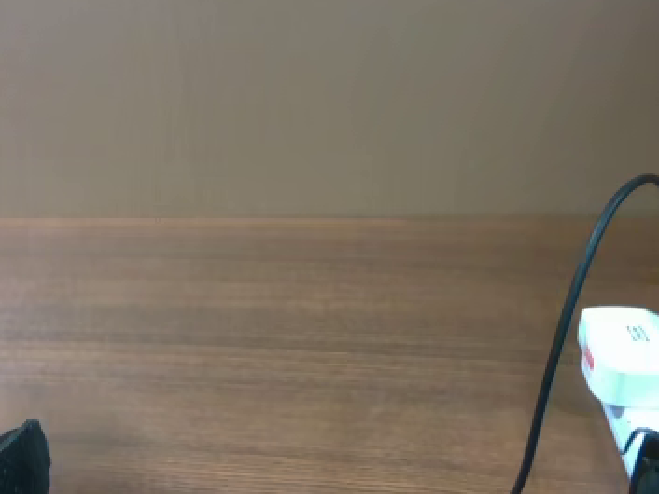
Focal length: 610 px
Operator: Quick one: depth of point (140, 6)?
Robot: 57.3 cm
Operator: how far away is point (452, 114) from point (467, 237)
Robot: 12.2 cm
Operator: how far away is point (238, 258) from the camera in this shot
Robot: 57.3 cm
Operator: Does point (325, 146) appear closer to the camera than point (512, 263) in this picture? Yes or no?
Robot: no
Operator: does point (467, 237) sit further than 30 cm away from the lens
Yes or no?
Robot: yes
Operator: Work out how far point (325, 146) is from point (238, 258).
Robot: 14.7 cm
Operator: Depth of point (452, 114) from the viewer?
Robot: 59.0 cm
